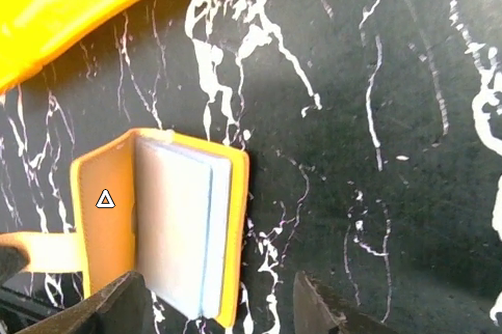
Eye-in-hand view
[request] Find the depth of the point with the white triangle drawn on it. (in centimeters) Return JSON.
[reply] {"estimate_cm": 24}
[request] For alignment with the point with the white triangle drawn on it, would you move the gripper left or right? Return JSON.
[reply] {"estimate": "left"}
